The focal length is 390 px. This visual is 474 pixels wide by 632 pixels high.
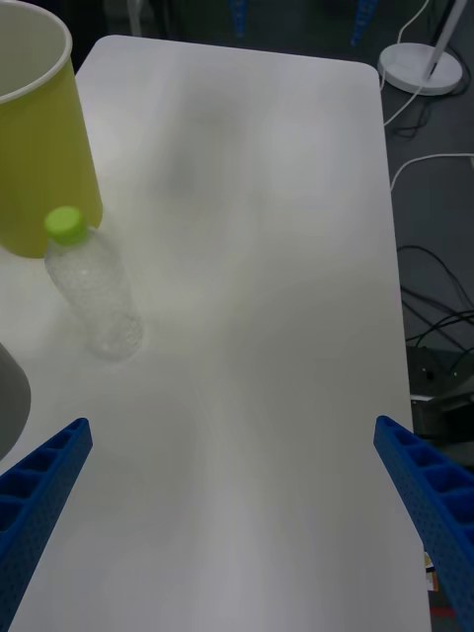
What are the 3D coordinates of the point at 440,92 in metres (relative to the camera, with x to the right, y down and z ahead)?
(1.090, -1.199, 2.039)

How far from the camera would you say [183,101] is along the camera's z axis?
731mm

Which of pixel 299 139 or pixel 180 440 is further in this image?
pixel 299 139

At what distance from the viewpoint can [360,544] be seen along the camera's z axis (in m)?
0.376

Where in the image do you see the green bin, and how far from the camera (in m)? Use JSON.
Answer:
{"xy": [40, 169], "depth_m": 0.417}

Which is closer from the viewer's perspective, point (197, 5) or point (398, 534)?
point (398, 534)

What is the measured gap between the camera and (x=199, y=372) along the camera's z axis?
45.8 cm

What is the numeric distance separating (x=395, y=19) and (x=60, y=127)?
9.912ft

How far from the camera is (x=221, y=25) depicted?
244.6cm

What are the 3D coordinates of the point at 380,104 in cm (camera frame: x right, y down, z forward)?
(28.4, -41.9, 75.3)

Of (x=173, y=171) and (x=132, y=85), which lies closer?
(x=173, y=171)

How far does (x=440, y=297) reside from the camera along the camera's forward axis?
1411 millimetres

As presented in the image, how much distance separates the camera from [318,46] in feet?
7.637

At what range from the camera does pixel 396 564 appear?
1.208ft

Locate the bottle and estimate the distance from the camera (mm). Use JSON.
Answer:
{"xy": [94, 295], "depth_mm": 347}

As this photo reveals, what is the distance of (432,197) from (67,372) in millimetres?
1719

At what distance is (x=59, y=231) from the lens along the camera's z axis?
29.6 cm

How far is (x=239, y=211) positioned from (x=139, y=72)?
0.430 metres

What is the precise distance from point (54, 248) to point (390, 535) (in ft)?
1.348
